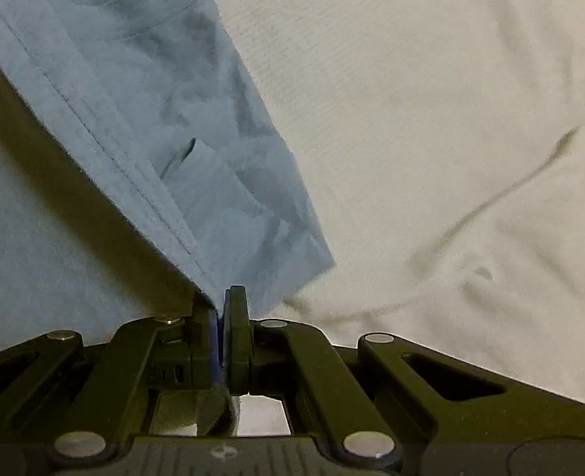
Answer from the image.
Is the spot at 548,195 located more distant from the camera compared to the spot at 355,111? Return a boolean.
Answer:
True
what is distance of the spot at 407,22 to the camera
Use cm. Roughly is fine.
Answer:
25 centimeters or so.
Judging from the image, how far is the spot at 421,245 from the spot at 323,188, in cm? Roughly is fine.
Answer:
Close to 6 centimeters.
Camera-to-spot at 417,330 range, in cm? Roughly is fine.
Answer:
Looks like 23 centimeters.
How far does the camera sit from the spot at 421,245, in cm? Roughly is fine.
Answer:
Its depth is about 24 centimeters.
